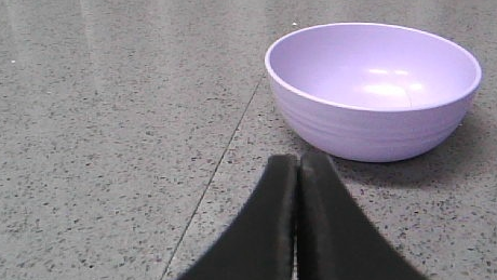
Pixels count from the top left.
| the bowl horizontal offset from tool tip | 5.5 centimetres right |
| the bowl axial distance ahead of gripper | 25.1 centimetres |
